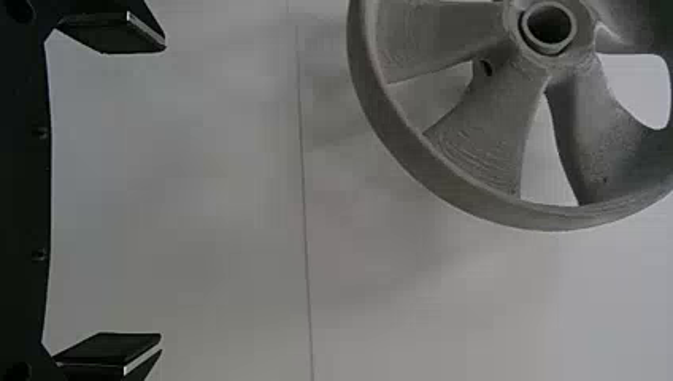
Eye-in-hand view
So how far away from us is point (640,167) in this picture?
A: 9.8 in B: 6.8 in
A
At what distance from the camera does point (267,146) appear?
A: 13.8 in B: 6.4 in C: 30.0 in
A
Is distance camera to point (62,243) smaller than 9.9 in?
A: Yes B: No
B
Point (148,76) and point (305,300): which is further from the camera?
A: point (305,300) B: point (148,76)
B
depth from camera for point (523,115)
A: 5.7 in B: 9.6 in
B
Does the gap between the lens and point (356,123) exceed 7 in?
A: Yes B: No
A
